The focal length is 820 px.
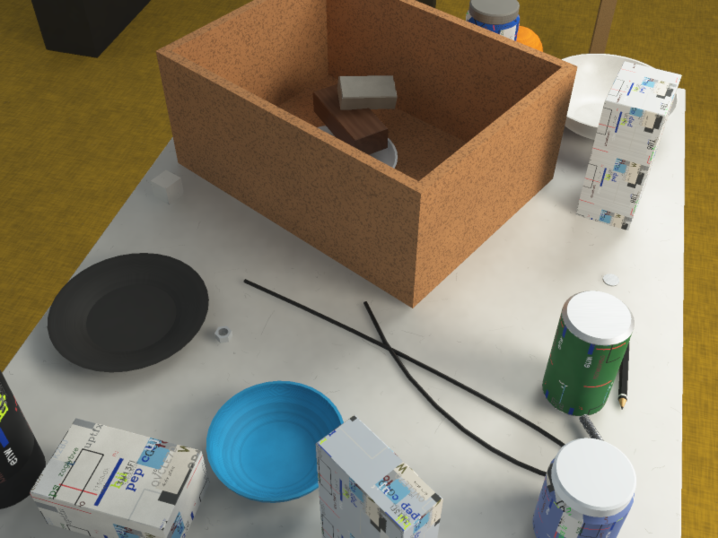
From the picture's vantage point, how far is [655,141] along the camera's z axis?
916 millimetres

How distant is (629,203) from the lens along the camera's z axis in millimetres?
987

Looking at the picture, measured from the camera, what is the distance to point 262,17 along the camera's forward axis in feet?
3.541

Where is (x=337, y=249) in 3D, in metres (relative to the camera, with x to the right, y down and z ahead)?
(-0.026, -0.023, 0.962)

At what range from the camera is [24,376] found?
2.821 ft

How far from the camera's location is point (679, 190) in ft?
3.503

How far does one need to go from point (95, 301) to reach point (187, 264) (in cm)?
11.3

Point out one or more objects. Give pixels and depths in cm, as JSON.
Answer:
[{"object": "box", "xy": [120, 484], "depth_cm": 70.8}, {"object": "plate", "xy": [127, 312], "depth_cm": 91.6}, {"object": "can", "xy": [587, 352], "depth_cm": 75.1}]

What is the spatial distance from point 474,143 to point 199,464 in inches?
16.63

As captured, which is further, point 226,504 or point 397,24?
point 397,24

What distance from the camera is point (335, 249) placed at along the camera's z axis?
37.99 inches

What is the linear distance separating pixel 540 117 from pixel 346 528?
0.530 metres

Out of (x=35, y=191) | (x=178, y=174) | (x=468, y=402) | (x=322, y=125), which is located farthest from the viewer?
(x=35, y=191)

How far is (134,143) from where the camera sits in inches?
96.44

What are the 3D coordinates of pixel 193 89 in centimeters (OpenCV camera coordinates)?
(-19.6, -21.3, 97.6)

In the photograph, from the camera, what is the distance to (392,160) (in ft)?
3.519

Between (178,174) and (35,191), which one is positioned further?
(35,191)

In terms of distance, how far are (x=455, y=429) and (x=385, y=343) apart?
124 millimetres
